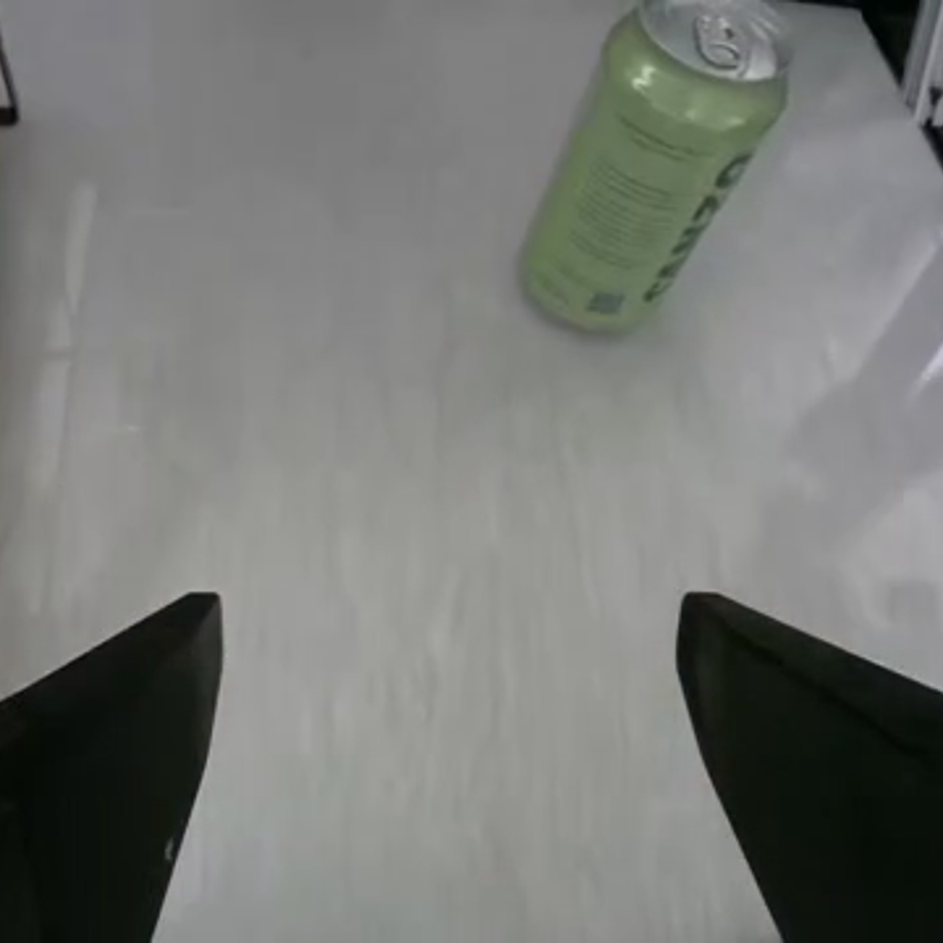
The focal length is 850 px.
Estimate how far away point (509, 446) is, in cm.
33.4
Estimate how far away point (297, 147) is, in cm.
39.9
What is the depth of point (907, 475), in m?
0.36
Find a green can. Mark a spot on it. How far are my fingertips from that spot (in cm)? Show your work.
Where the fingertips would meet: pixel (445, 628), depth ≈ 11.0 cm
Green can: pixel (687, 92), depth ≈ 26.9 cm
Ahead = object depth - fingertip depth = 26.9 - 11.0 = 15.9 cm
Right of the fingertips ≈ 9.2 cm
Down from the fingertips ≈ -14.3 cm
Straight-line distance = √(ahead² + right² + down²) = √(15.9² + 9.2² + (-14.3)²) = 23.3 cm
